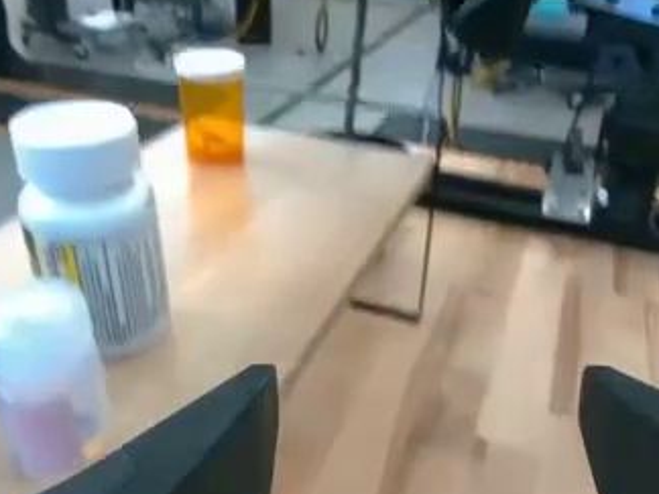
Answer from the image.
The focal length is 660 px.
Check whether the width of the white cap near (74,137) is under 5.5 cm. Yes.
